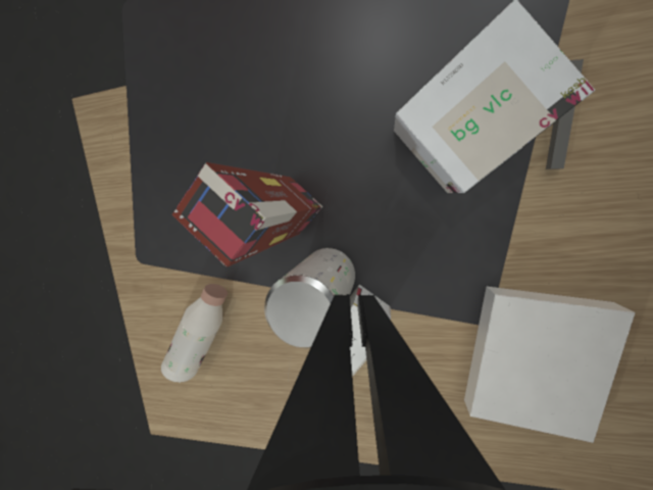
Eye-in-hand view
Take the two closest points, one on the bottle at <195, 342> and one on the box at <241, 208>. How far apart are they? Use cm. 12.5
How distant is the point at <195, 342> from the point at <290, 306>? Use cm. 20.4
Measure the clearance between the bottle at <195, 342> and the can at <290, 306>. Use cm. 10.5
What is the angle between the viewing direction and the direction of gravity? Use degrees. 17
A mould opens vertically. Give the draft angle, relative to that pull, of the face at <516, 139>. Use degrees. 90
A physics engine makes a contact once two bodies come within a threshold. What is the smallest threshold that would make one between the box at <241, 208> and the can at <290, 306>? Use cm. 2.9
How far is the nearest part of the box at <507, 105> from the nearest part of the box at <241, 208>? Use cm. 11.5
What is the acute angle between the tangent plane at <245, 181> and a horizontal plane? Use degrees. 90
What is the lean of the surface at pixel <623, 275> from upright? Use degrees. 90
